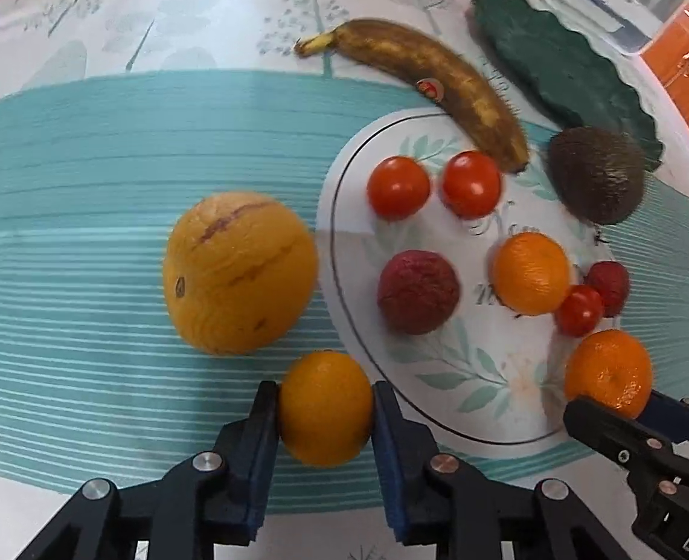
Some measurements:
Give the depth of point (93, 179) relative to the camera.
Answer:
14.9 cm
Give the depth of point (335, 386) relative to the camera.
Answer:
10.6 cm
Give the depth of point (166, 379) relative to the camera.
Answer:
13.0 cm
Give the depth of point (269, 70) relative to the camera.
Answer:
19.7 cm
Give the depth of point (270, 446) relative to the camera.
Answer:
9.0 cm
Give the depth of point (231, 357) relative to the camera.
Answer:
13.9 cm
